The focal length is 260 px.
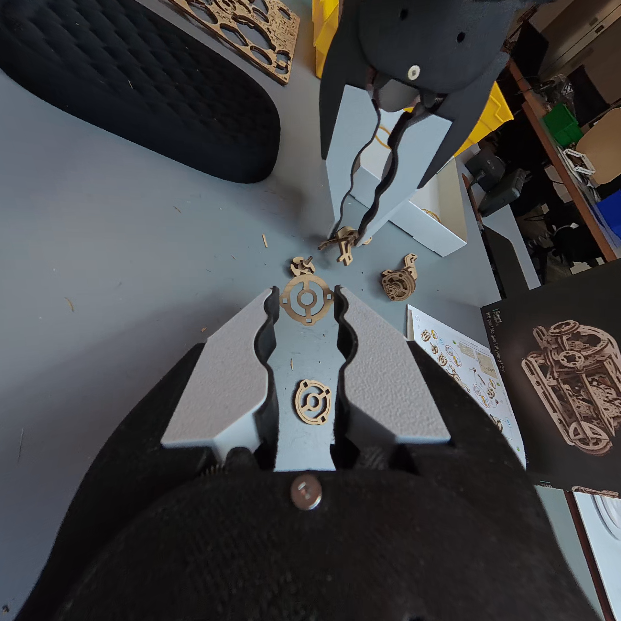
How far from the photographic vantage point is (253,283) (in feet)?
0.630

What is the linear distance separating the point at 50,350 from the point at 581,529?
508mm

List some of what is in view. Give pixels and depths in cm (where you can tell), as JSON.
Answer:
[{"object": "cut-out plywood sheet", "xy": [242, 30], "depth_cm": 29.4}, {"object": "black model box", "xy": [564, 369], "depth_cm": 25.9}, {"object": "black padded mat", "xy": [134, 84], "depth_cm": 17.7}, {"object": "flat wooden ring disc", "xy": [306, 299]}, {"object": "white tray", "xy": [433, 215]}, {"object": "yellow bin", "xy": [487, 114]}]

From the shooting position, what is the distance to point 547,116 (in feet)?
5.518

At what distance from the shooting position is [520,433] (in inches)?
10.94

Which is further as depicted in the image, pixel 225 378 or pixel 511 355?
pixel 511 355

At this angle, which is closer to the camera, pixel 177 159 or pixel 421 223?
pixel 177 159

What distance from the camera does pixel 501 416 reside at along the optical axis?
26.2 cm

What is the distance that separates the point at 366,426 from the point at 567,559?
0.376 metres

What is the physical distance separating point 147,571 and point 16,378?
0.424 feet

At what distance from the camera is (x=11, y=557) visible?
99mm

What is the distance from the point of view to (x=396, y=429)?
0.065 m

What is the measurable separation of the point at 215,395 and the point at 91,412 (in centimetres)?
9.5

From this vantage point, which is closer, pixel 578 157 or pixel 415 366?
pixel 415 366

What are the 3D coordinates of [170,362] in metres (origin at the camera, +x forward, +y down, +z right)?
(0.148, 0.029, -0.079)

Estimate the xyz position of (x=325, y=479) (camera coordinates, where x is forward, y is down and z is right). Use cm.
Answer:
(5.2, 3.4, 0.3)

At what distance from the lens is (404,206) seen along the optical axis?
289 mm

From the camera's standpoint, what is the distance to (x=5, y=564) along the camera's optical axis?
0.098 m
